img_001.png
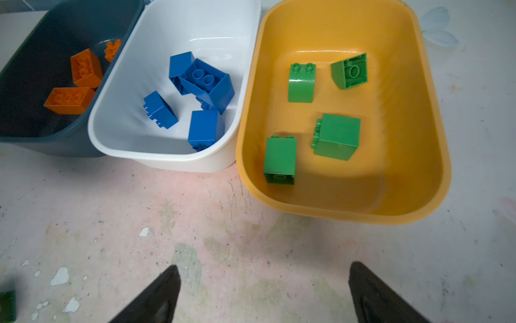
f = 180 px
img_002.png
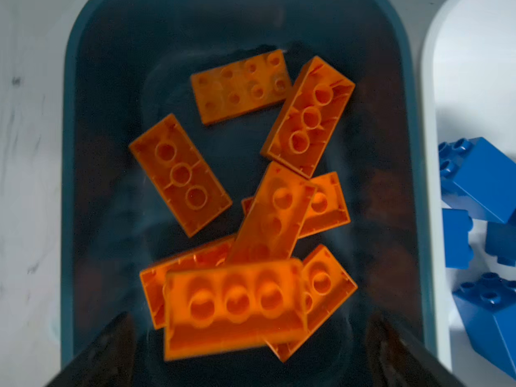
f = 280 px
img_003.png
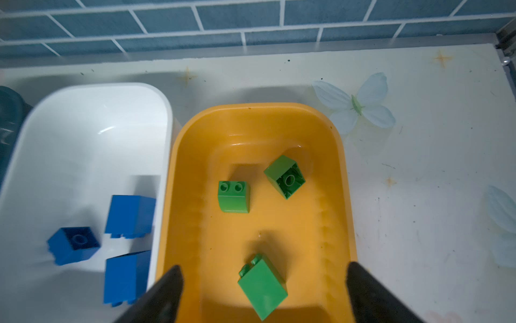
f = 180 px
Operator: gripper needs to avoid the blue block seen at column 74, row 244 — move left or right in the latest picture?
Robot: right
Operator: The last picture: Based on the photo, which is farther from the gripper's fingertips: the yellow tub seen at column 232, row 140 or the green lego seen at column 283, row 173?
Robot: yellow tub
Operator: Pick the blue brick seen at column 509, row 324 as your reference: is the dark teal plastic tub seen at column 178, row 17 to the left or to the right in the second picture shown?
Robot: left
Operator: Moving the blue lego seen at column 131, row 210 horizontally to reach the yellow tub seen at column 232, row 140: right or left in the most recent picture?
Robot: right
